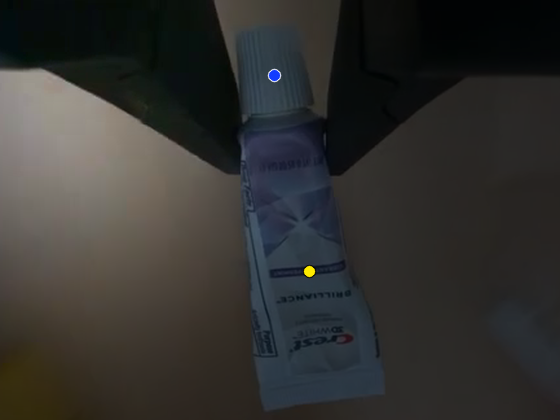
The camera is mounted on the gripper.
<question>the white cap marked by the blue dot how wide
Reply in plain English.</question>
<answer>Roughly 0.015m.</answer>
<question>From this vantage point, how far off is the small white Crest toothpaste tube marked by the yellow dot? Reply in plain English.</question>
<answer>It's 0.104m away.</answer>
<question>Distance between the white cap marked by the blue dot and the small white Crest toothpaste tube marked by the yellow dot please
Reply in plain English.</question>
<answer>Somewhere around 0.046m.</answer>
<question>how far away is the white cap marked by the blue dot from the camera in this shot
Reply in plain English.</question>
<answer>The depth is 0.090m.</answer>
